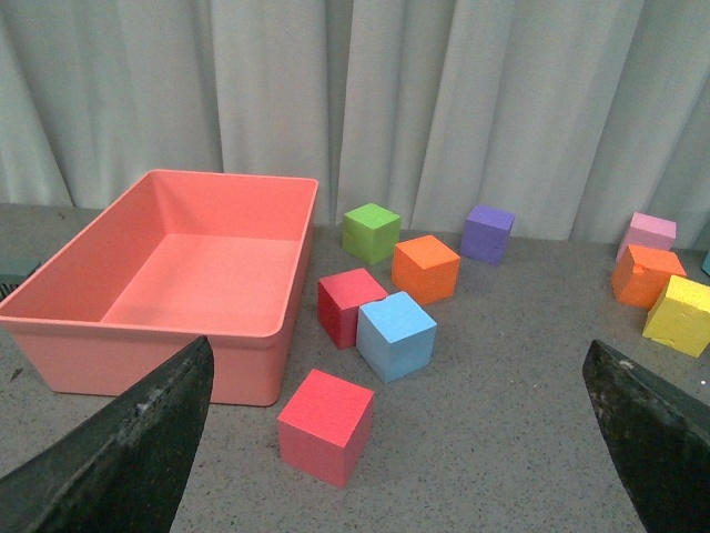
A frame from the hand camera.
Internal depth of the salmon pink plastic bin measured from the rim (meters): 0.098
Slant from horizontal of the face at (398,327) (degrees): 3
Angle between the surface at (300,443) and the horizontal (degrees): 89
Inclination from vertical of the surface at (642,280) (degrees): 4
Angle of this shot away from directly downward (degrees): 58
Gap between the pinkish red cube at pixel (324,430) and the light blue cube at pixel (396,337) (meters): 0.063
